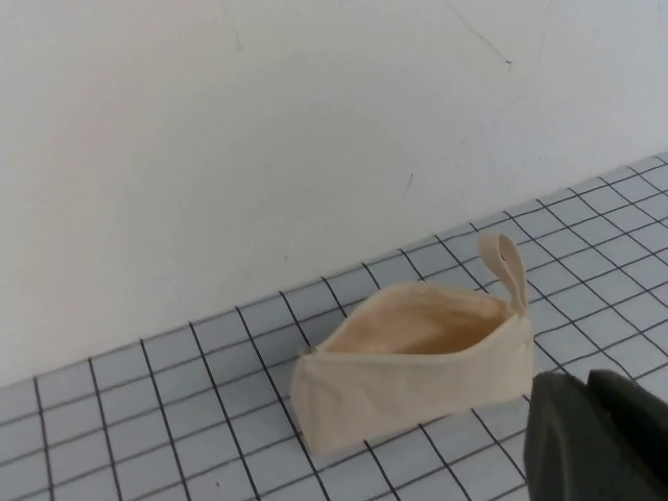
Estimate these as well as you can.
What distance separates the surface at (358, 127) from the camera?
About 23.4 inches

Could you check which is nearer to the camera, the surface at (398, 276) or the surface at (320, 435)?
The surface at (320, 435)

Is the gap between the camera and the surface at (617, 355) smaller than 50 inches? Write 1 for yes and 0 for no.
1

Does the surface at (42, 227) or the surface at (587, 467) sit farther from the camera?
The surface at (42, 227)

I need the actual distance from the surface at (587, 467) to the surface at (398, 276), not the on-screen one.
About 24.0 inches

Please tell me the depth of the surface at (108, 472) as seen from the camera.
About 20.2 inches

